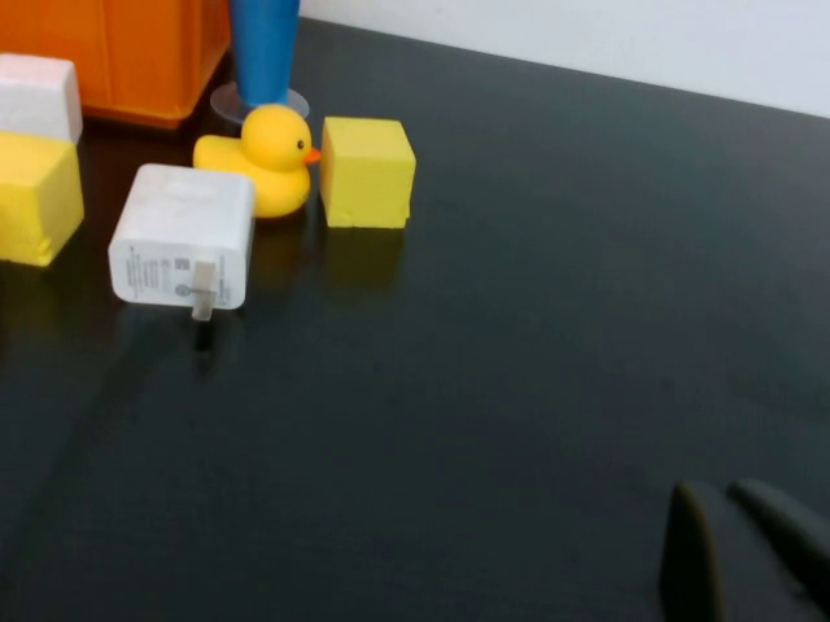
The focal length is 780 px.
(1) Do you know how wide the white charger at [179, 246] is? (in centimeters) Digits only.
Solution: 4.9
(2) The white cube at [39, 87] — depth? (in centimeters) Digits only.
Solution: 34.8
